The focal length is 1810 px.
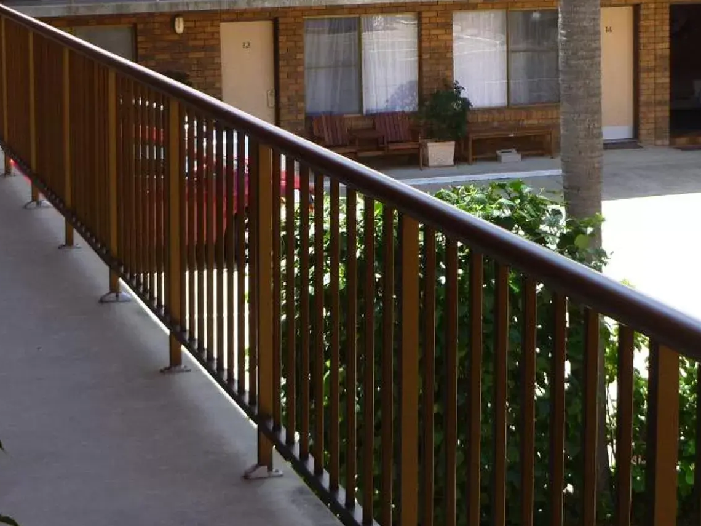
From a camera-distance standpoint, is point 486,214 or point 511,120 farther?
point 511,120

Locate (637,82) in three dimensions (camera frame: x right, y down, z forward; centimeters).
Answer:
(514, -324, 3225)

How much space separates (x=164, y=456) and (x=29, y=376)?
44.5 inches

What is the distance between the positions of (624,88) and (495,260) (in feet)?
96.6

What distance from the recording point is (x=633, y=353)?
2.83 m

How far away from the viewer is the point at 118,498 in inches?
206

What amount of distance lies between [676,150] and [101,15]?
10.6 m

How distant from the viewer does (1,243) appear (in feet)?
29.3

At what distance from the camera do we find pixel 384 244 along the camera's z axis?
414 cm

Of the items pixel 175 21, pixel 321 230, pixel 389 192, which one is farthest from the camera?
pixel 175 21

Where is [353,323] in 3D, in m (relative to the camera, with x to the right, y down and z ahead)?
(0.01, 0.15, 4.36)

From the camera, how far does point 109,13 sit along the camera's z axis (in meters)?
28.5

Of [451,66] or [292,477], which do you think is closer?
[292,477]

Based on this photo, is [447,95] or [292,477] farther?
[447,95]

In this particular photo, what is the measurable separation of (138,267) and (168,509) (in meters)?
1.82

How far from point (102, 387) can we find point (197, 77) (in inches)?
951

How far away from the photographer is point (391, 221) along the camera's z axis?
4.06 metres

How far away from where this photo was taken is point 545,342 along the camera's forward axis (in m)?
8.24

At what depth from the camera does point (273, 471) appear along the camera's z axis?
17.5 feet

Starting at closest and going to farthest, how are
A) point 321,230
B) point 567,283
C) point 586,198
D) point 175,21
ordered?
point 567,283 < point 321,230 < point 586,198 < point 175,21

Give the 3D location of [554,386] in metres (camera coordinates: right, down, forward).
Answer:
(0.36, 0.22, 3.19)

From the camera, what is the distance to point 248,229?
210 inches

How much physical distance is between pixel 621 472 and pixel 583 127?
32.4 ft
